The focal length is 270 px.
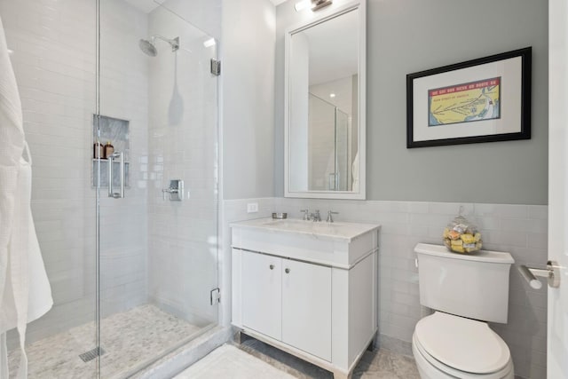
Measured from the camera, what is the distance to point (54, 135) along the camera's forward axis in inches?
76.3

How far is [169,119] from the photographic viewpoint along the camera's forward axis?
225 cm

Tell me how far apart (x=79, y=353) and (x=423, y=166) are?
254 centimetres

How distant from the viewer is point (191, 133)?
2.17 metres

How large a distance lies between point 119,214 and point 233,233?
94 cm

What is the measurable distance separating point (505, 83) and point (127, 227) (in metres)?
2.77

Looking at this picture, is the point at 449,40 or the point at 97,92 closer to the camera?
the point at 449,40

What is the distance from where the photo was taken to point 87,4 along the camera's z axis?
202 centimetres

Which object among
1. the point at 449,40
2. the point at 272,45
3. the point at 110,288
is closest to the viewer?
the point at 449,40

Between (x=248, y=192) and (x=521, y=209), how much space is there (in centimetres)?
178

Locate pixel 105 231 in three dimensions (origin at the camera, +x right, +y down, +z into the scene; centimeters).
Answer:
(-135, 31, 205)

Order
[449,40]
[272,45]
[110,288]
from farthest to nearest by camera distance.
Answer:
[272,45], [110,288], [449,40]

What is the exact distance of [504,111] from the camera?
156 centimetres

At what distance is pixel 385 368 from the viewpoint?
1.72 m

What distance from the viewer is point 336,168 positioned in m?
2.17

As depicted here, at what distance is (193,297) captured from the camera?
2146 mm

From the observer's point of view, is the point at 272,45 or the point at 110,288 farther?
the point at 272,45

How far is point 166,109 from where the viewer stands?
7.47 feet

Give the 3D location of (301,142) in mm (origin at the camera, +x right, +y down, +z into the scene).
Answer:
(151, -410, 2375)

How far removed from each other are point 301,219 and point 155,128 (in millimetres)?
1430

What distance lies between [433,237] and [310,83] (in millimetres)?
1522

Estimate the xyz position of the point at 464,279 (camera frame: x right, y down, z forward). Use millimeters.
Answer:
(978, 486, 1476)
